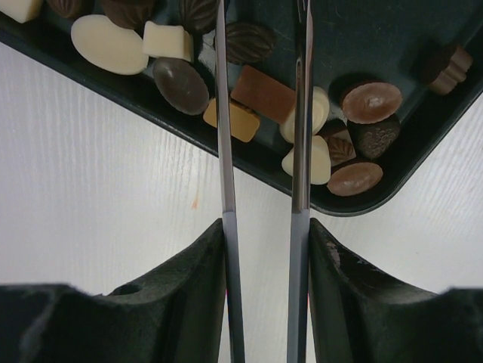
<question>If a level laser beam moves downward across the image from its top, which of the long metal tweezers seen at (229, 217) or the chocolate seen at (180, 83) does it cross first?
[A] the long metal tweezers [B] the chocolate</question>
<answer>[B] the chocolate</answer>
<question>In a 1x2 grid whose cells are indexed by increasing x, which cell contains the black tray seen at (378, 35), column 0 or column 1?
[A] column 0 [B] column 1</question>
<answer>[B] column 1</answer>
